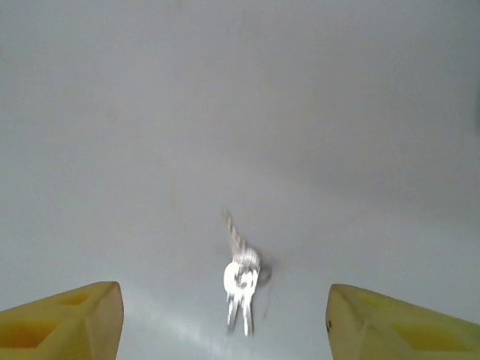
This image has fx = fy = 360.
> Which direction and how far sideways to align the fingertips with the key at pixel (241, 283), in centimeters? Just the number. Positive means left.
-0.9
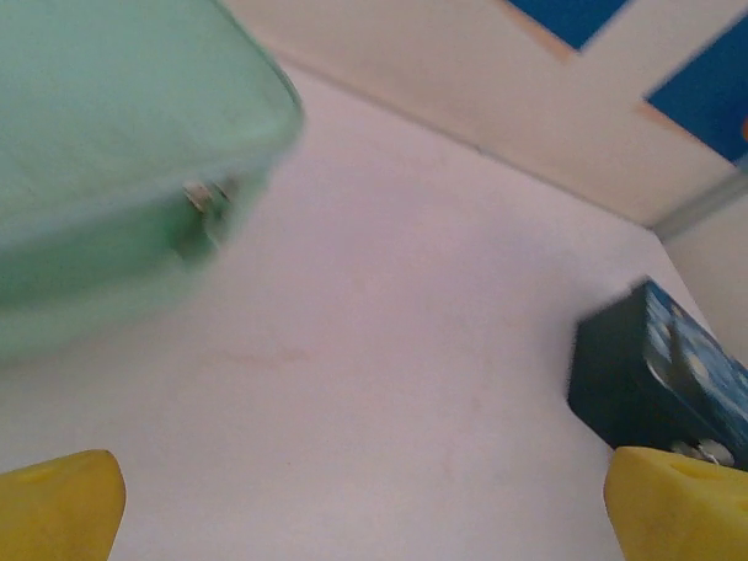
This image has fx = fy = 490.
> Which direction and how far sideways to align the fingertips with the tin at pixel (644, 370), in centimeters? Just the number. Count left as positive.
-20.3
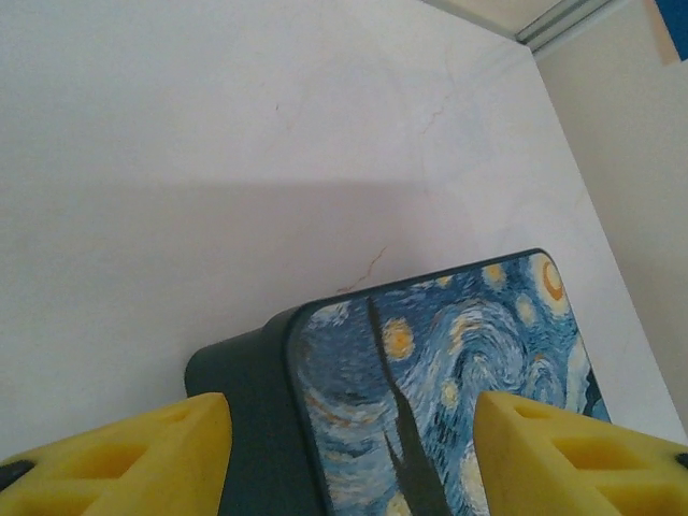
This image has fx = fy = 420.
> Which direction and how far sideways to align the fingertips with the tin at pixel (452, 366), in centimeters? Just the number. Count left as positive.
-3.4
